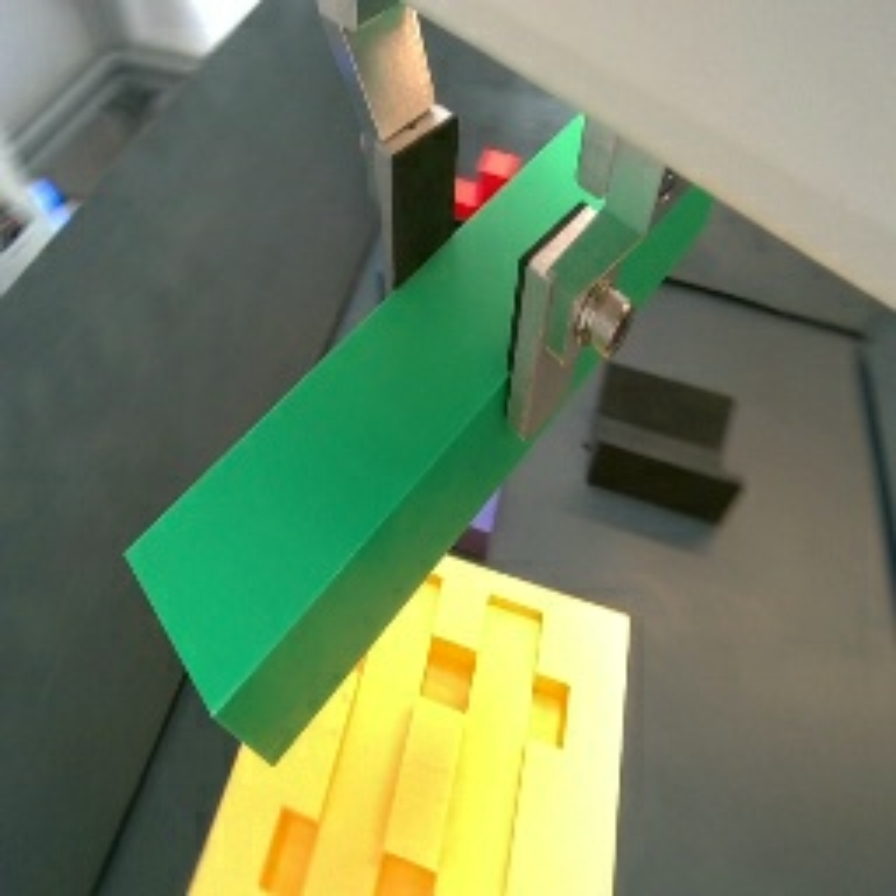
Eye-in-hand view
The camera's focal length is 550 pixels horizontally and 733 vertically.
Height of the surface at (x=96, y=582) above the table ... 6.8 cm
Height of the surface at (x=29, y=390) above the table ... 13.5 cm
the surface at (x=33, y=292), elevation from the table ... 15.6 cm
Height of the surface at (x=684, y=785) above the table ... 0.0 cm
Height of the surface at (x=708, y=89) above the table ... 38.3 cm
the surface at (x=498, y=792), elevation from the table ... 4.4 cm
